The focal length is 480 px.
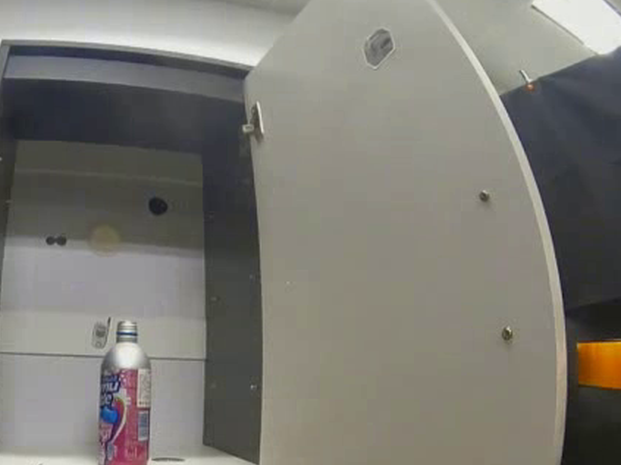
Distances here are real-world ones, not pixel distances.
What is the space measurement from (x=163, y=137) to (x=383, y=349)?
23.30 inches

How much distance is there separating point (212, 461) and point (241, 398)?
4.06 inches

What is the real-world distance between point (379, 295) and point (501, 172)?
15.9cm

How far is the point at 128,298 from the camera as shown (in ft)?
2.335

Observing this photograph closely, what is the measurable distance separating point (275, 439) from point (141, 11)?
1847mm

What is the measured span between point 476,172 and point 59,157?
694mm

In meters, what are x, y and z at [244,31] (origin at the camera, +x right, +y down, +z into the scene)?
(-0.182, -0.965, 1.821)

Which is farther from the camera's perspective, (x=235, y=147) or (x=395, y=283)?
(x=235, y=147)

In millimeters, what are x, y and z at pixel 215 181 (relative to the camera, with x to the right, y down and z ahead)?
(-158, -101, 800)

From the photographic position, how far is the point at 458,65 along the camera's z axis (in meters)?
0.344

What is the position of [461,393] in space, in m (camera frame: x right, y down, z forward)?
(0.111, 0.113, 0.297)

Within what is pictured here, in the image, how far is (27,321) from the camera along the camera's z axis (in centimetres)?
61.0

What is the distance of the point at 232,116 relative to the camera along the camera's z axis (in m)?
0.717

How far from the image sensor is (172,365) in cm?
70.8

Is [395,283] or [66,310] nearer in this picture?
[395,283]

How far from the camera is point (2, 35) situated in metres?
1.348

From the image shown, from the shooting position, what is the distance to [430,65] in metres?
0.372

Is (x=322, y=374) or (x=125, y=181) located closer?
(x=322, y=374)

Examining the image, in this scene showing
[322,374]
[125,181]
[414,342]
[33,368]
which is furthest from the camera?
[125,181]

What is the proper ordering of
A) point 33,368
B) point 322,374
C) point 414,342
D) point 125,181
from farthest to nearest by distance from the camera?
1. point 125,181
2. point 33,368
3. point 322,374
4. point 414,342

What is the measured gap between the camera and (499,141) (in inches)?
12.17

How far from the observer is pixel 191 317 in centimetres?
75.7

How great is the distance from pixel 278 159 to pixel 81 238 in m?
0.375
